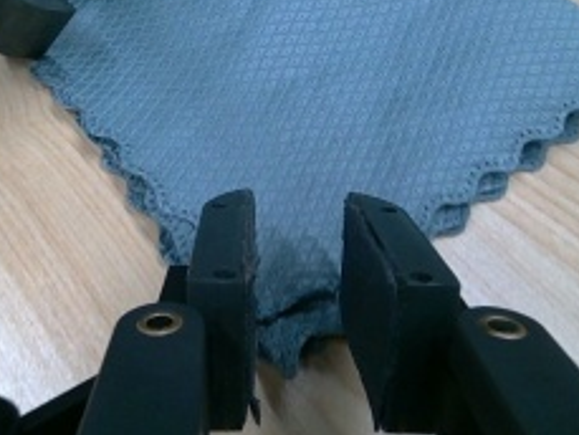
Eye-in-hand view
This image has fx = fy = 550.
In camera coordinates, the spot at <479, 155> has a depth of 0.127 metres.
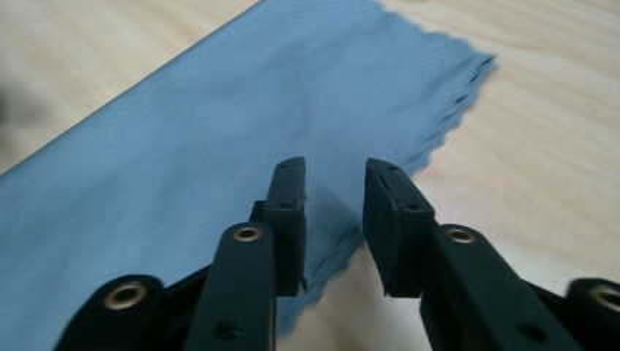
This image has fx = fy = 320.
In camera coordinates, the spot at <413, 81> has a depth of 0.152 metres.
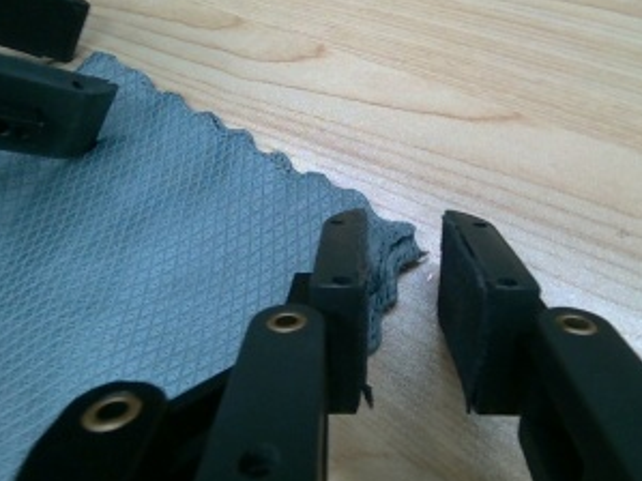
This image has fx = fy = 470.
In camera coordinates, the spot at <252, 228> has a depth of 0.110 metres.
